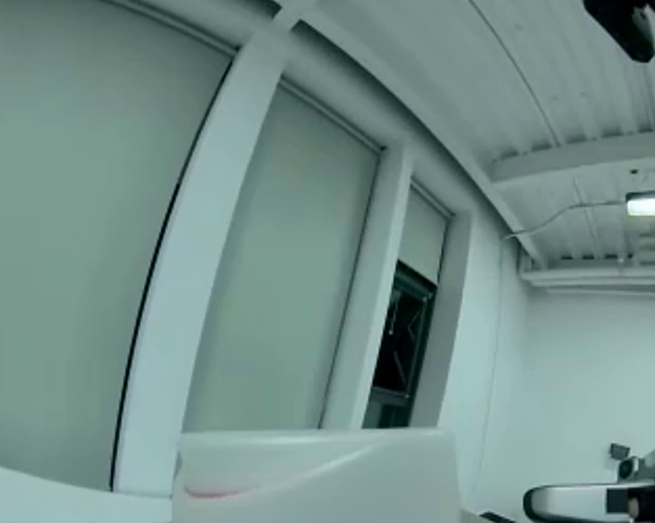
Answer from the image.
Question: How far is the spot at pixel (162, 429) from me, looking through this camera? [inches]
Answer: Depth: 35.8 in.

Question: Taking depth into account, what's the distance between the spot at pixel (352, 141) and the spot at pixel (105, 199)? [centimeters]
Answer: Straight line: 135.4 cm.

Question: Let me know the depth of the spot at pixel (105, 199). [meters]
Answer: Depth: 1.058 m.

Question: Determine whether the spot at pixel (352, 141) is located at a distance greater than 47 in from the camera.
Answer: yes

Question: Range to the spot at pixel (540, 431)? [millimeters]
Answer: Depth: 2327 mm.

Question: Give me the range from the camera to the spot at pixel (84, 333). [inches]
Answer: That's 36.5 in.

